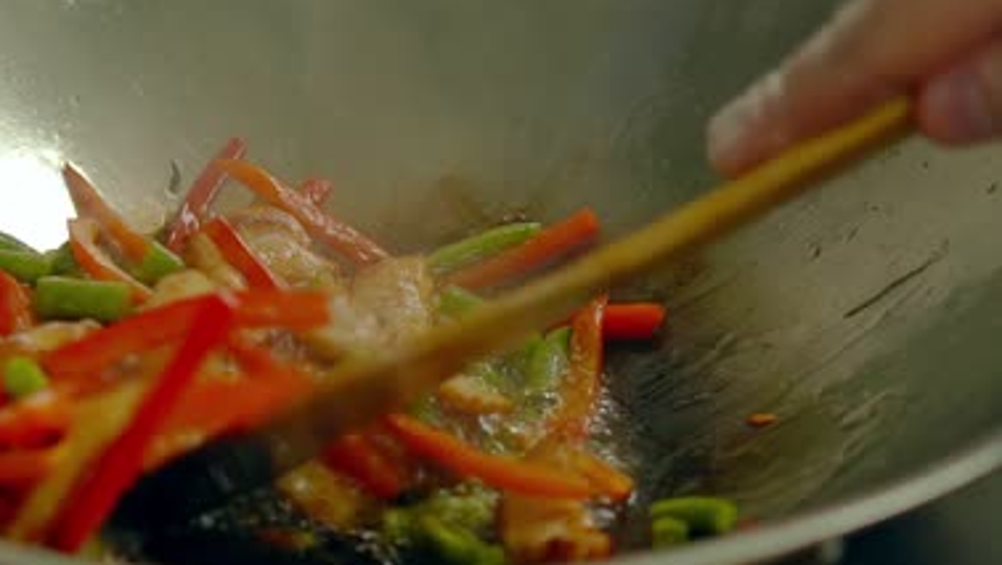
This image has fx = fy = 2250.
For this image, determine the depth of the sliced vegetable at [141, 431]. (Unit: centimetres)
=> 52.0
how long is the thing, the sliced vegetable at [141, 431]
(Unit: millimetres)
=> 69
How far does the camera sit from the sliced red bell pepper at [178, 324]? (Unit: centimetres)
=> 55.0
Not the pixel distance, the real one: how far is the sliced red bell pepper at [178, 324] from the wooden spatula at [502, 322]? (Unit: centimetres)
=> 9.2
